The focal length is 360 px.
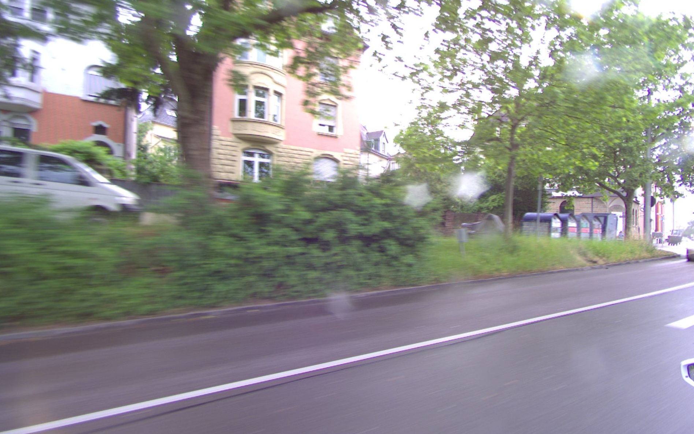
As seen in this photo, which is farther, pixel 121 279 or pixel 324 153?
pixel 324 153

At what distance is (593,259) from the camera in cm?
1403

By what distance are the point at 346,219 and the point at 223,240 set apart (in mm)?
2749

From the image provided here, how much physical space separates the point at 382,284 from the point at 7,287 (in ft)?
21.4

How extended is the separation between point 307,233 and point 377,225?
159 centimetres

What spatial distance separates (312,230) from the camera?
7.65 metres

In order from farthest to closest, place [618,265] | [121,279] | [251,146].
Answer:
[251,146]
[618,265]
[121,279]

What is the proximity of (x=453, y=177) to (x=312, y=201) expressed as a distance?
20729 mm

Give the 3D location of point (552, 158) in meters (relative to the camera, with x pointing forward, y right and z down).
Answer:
(15.58, 8.88, -2.42)

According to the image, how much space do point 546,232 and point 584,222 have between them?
4726 mm

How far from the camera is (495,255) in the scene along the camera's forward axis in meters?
11.8

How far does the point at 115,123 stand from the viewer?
20411 mm

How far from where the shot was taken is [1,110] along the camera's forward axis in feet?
59.6

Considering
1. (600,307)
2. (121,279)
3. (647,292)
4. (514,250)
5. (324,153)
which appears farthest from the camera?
(324,153)

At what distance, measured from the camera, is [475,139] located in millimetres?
11250

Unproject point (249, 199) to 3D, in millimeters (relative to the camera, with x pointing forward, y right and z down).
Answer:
(7475, -2020, -347)

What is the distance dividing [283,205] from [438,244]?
5.51m

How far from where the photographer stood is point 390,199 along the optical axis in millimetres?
9253

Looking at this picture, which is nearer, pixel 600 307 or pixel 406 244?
pixel 600 307

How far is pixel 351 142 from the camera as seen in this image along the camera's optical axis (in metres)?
24.1

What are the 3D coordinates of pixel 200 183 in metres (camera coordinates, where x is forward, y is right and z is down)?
(7.33, -2.97, -0.65)

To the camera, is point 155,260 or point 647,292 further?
point 647,292

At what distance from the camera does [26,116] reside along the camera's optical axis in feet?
61.1
